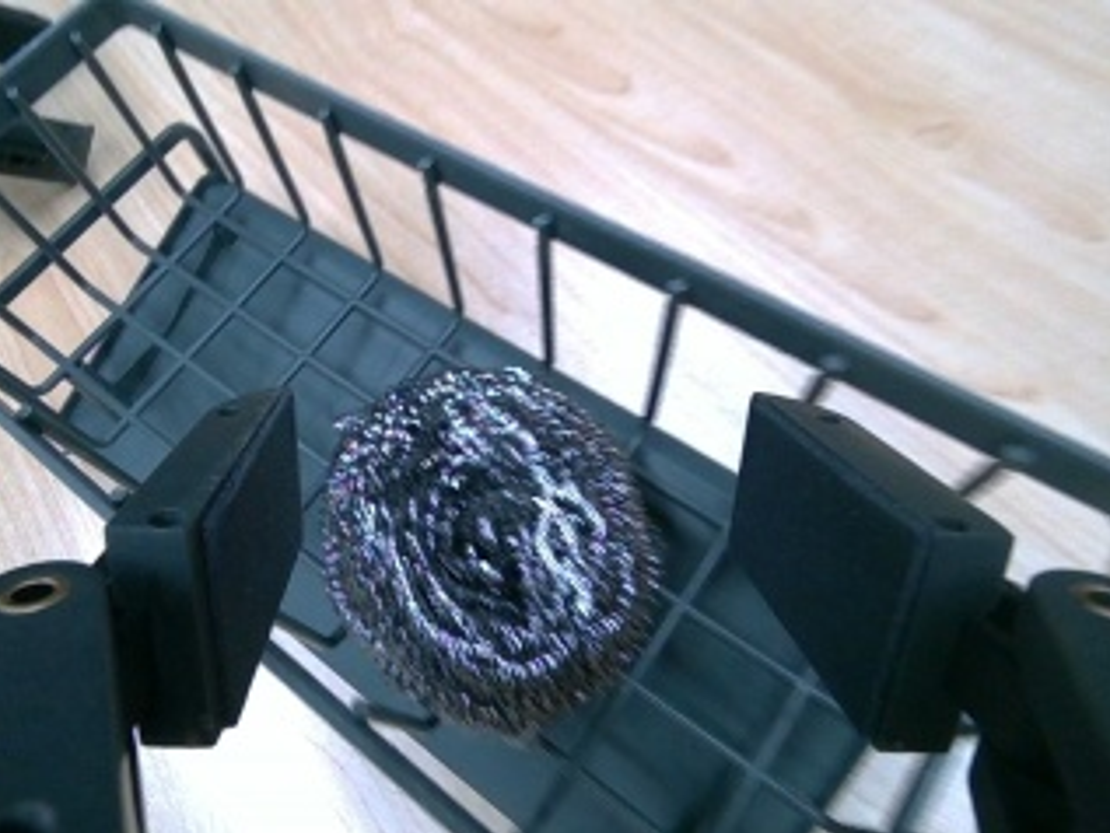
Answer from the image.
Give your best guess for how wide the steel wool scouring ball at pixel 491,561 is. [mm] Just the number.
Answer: 54
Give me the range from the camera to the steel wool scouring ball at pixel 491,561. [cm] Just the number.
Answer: 12.2
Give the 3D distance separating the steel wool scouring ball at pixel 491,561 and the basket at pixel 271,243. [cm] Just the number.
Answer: 13.7
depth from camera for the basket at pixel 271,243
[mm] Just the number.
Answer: 221
